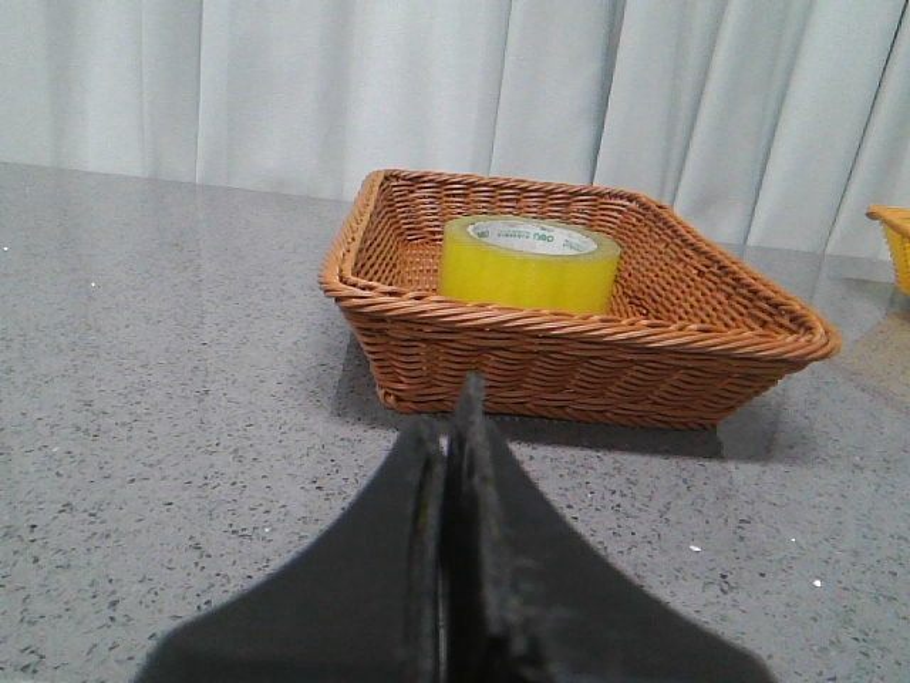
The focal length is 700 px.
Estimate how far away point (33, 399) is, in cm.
31.7
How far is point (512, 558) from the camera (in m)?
0.073
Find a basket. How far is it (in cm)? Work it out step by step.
Position in the image: (700, 335)
Edges: (322, 285), (822, 319)
Size in pixels = sqrt((822 - 322)^2 + (319 - 285)^2) = 501 px
Actual size: about 23.6 cm
Depth = focal length * actual size / size in pixels = 700 * 23.6 / 501 = 33.0 cm
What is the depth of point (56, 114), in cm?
74.2
